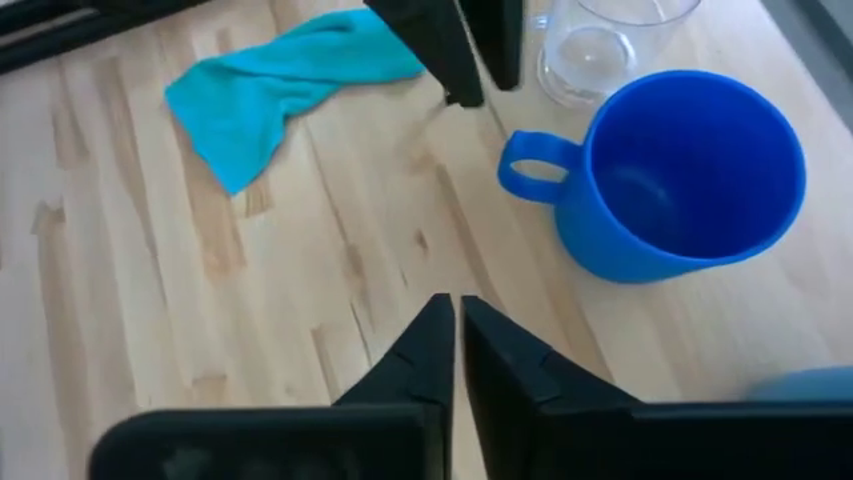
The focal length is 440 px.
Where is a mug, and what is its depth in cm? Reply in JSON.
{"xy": [687, 174], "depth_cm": 23.1}
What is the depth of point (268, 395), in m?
0.40
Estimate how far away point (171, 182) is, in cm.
45.8
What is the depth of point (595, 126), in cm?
17.8
